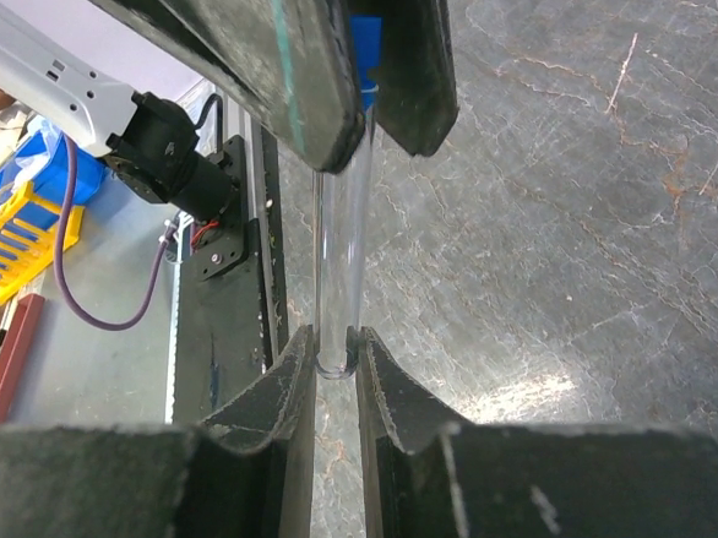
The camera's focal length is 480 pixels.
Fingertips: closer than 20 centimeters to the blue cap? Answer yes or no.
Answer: yes
